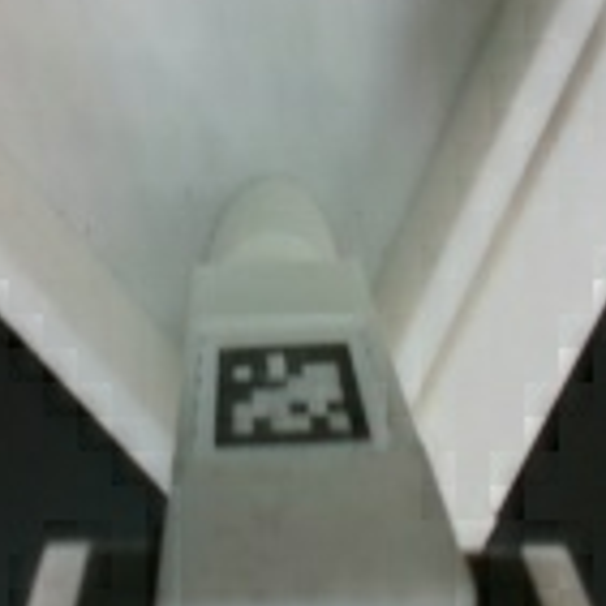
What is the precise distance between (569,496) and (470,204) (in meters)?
0.068

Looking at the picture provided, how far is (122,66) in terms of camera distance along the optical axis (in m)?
0.149

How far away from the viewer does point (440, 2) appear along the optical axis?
150 mm

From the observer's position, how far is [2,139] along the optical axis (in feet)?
0.493

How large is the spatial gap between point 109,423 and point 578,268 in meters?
0.094

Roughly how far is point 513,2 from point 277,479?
0.316 ft

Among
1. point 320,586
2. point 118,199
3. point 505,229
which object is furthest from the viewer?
point 118,199

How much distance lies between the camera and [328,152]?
155mm

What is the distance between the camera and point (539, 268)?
0.133 metres

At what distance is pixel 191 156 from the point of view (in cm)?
15.4

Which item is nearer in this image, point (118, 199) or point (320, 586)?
point (320, 586)

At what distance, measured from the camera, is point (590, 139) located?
0.422ft

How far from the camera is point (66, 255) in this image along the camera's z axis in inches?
5.84

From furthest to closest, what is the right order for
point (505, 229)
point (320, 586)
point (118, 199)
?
1. point (118, 199)
2. point (505, 229)
3. point (320, 586)

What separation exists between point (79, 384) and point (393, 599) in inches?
3.55

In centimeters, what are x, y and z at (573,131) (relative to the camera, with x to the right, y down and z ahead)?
(5.0, -1.8, 12.9)

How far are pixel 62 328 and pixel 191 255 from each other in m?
0.033

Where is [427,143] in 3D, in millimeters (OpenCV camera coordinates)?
(28, -20, 155)

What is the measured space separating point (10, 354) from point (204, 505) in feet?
0.351

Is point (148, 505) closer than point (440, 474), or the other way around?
point (440, 474)

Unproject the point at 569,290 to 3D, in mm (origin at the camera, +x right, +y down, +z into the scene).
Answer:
(51, -2, 134)

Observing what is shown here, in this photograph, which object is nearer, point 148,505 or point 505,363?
point 505,363

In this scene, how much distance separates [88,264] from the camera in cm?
15.3
